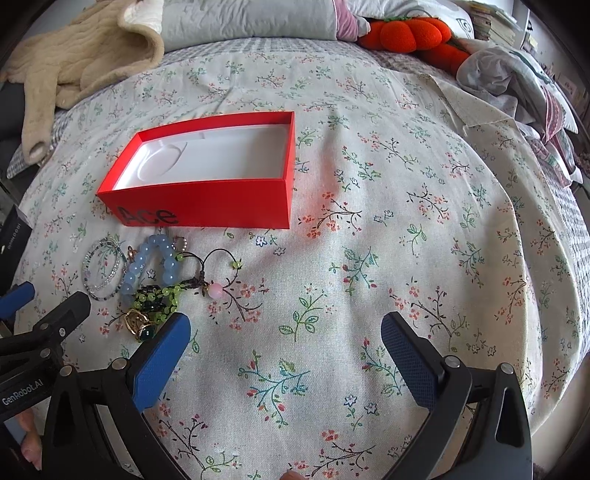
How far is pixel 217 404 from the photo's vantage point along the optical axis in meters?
0.12

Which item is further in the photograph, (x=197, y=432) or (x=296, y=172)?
(x=296, y=172)

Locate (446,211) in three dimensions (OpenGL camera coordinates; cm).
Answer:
(17.1, 4.1, -20.0)

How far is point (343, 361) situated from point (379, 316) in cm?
4.4

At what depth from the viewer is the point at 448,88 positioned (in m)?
0.29

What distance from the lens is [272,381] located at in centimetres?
13.0

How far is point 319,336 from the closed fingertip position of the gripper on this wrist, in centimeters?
3.7

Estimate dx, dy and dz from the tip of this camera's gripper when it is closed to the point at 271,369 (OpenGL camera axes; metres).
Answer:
(-0.012, -0.042, -0.005)

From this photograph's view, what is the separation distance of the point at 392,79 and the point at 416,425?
0.56 metres

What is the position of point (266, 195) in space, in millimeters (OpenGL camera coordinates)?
(-15, 37, -150)

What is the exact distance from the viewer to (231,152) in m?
0.18

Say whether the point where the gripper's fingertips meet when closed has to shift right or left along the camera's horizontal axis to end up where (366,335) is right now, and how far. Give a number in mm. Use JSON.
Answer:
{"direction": "right", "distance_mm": 55}

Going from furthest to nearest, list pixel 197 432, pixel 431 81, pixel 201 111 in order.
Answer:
pixel 431 81 → pixel 201 111 → pixel 197 432

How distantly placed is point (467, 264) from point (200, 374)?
0.25 meters

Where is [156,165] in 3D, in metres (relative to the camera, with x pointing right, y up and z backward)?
(-0.134, 0.085, -0.189)

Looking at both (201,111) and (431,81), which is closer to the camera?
(201,111)

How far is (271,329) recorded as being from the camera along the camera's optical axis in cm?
15.0

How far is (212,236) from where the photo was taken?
7.31 inches

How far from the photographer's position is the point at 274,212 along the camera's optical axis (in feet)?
0.55

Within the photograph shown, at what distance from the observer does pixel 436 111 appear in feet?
1.04

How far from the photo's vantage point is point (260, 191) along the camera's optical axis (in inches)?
5.78

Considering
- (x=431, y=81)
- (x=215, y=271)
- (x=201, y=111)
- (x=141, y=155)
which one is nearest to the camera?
(x=215, y=271)

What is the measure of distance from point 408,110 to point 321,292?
0.39m

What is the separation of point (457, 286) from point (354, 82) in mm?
397

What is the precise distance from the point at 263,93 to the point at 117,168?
272 mm

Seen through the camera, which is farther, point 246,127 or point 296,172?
point 296,172

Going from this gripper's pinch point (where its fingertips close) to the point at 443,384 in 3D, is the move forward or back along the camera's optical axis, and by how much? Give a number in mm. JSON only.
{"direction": "back", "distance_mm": 75}
